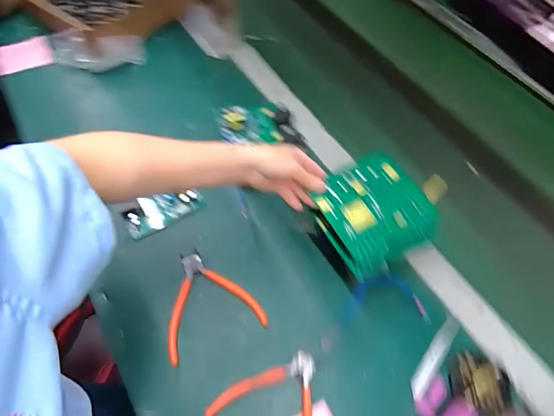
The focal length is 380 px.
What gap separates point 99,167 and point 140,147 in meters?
0.047

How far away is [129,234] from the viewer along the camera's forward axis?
539 mm

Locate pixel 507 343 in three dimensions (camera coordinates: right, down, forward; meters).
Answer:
(0.297, 0.174, 0.489)

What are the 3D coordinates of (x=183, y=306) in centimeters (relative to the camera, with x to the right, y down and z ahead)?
(-12.1, 12.7, 49.1)

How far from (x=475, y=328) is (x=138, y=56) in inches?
28.01

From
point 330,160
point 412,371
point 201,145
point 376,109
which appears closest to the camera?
point 201,145

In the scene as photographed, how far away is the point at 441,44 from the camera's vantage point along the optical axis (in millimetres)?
892

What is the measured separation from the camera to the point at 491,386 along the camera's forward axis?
0.442m

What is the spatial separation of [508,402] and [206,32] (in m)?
0.755

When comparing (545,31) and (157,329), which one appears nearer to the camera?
(157,329)

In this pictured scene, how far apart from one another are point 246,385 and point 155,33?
0.649m

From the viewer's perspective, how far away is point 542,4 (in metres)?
0.763

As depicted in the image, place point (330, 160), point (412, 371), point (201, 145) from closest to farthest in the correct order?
point (201, 145) → point (412, 371) → point (330, 160)

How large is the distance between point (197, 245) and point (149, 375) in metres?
0.172

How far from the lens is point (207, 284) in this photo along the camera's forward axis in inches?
20.06

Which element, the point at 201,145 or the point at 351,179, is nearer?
the point at 201,145

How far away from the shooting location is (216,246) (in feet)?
1.745

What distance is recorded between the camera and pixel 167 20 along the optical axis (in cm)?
74.6

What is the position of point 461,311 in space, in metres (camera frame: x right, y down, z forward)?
(0.248, 0.139, 0.511)

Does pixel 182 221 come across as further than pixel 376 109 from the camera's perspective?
No

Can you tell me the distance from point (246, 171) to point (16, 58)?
1.939 feet

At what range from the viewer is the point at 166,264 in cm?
52.2

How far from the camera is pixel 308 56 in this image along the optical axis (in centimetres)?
74.3
